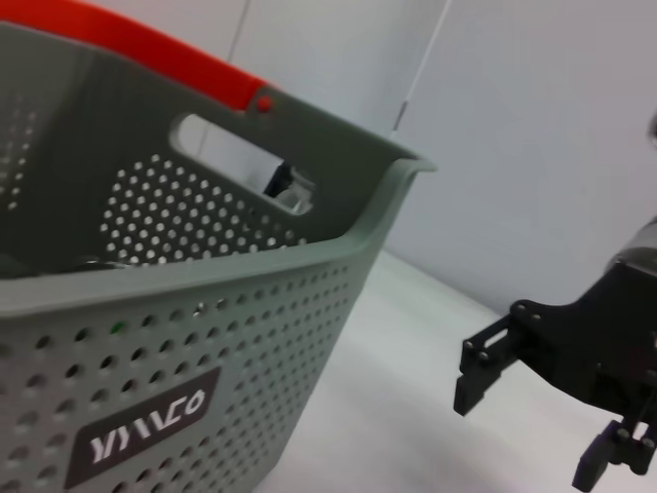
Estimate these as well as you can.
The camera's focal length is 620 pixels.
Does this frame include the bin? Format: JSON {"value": true}
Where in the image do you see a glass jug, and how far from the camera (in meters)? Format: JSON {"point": null, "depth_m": null}
